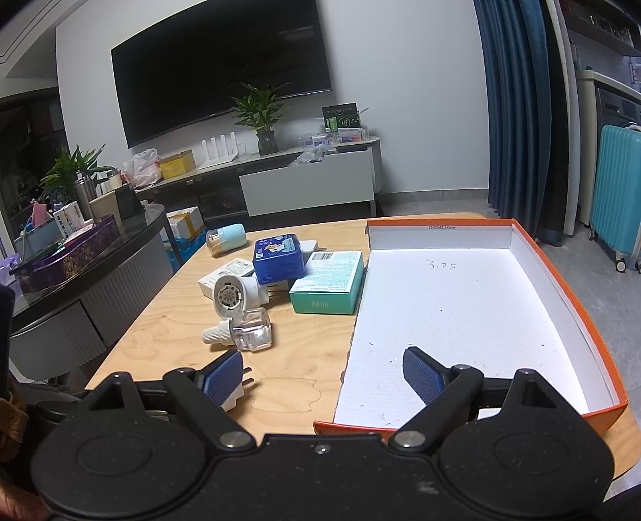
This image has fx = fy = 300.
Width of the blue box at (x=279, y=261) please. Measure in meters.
0.057 m
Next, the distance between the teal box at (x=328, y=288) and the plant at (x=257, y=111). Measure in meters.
1.324 m
